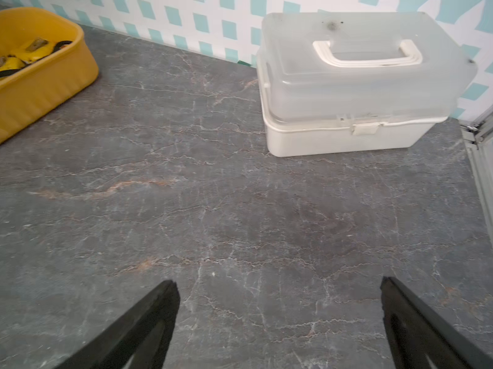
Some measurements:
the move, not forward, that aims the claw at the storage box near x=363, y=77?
To aim the arm at the storage box near x=363, y=77, jog it 3.7 inches to the right and 3.1 inches up.

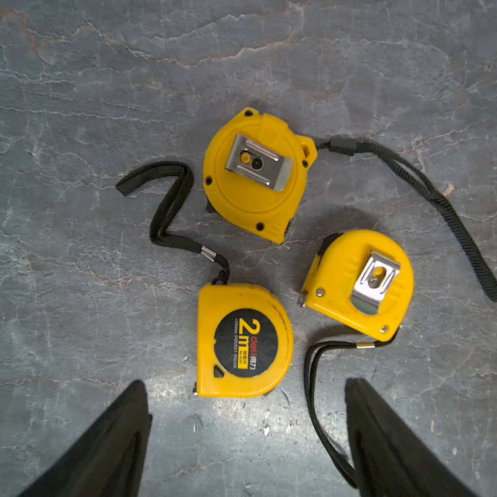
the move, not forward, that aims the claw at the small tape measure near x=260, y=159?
To aim the arm at the small tape measure near x=260, y=159, jog it 0.4 inches to the right and 2.2 inches up.

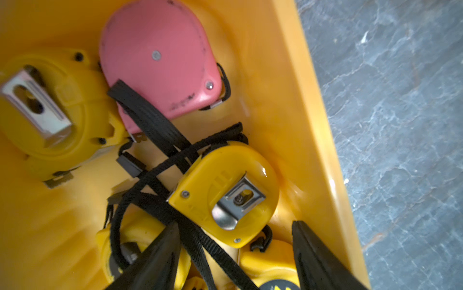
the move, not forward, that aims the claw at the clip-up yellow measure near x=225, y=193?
To aim the arm at the clip-up yellow measure near x=225, y=193, jog it 0.2 inches to the left and 1.0 inches up.

